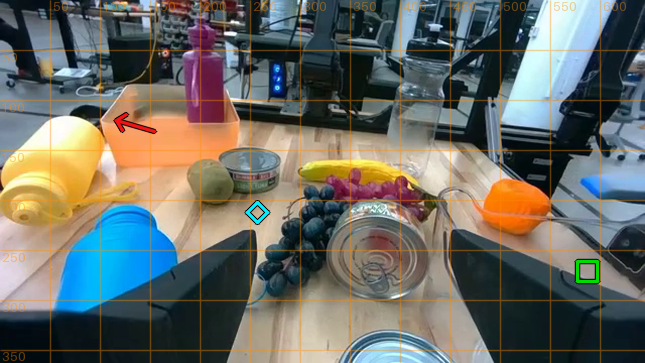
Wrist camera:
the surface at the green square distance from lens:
36.2 cm
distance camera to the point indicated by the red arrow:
49.8 cm
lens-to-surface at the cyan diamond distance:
39.7 cm
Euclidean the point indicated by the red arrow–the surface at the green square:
66.0 cm
